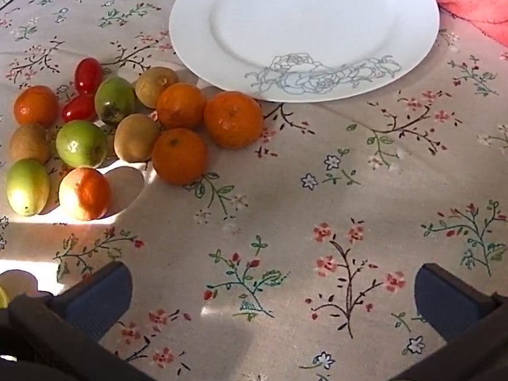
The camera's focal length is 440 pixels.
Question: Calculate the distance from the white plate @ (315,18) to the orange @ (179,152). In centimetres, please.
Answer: 16.1

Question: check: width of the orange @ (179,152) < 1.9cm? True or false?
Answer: False

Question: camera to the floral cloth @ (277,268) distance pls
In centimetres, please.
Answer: 21.5

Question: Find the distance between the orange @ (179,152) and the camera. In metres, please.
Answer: 0.228

